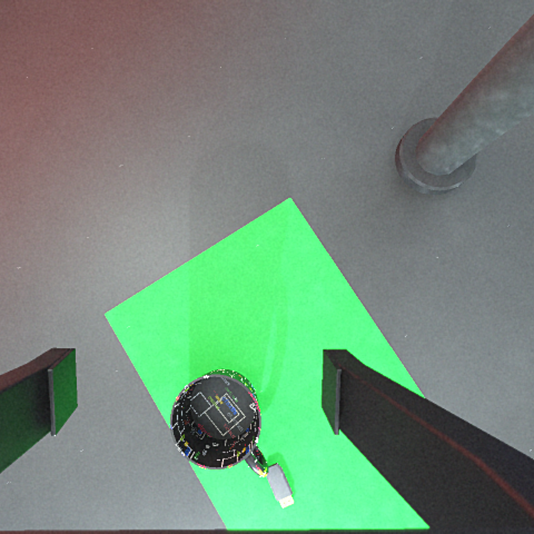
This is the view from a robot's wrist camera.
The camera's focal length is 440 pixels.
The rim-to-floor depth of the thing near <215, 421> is 9 cm.
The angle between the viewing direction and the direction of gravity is 7°.
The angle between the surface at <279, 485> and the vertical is 90°.
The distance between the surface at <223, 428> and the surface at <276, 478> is 8 cm.
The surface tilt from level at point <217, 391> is 0°.
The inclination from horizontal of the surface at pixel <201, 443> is 88°.
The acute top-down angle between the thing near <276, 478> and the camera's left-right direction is 65°.
